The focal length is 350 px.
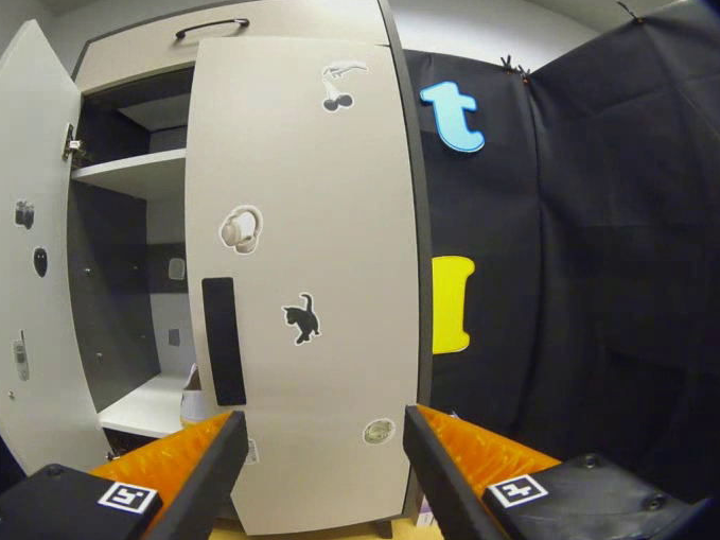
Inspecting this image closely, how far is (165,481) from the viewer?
0.245 feet

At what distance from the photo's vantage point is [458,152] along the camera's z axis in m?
0.999

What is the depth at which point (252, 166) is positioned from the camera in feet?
1.125

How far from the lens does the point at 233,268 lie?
341mm

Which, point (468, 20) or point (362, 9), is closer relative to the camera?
point (362, 9)

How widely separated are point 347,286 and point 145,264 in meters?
0.521

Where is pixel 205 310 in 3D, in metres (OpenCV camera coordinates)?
(-0.162, 0.050, 0.330)

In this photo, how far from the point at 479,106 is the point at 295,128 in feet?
3.152

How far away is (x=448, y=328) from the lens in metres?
0.996

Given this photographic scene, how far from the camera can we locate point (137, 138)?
0.551 m

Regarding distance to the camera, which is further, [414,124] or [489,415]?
[489,415]

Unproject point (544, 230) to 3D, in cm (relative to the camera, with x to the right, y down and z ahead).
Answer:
(65.1, -14.8, 106.4)

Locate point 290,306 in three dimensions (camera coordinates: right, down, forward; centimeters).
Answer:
(-7.5, 4.4, 35.9)

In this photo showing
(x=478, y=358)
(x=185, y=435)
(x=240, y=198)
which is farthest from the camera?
(x=478, y=358)

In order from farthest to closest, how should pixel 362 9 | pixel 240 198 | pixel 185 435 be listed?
pixel 362 9 → pixel 240 198 → pixel 185 435

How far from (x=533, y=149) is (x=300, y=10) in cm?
101.4

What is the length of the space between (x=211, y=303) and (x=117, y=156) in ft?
1.419

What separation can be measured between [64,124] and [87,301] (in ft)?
1.052

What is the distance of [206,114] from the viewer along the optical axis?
32.4 cm

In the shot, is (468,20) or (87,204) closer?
(87,204)

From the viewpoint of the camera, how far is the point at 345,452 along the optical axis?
383mm

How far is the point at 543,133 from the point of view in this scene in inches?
40.82

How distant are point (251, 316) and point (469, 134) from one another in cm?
97.5
